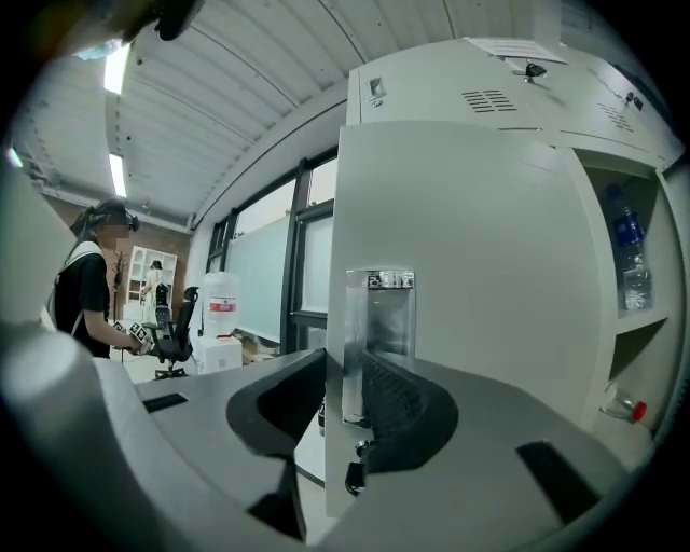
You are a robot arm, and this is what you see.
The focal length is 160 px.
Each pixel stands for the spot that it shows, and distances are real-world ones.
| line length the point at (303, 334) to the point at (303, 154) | 178 cm |
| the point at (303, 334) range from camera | 131 cm |
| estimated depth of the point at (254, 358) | 164 cm |
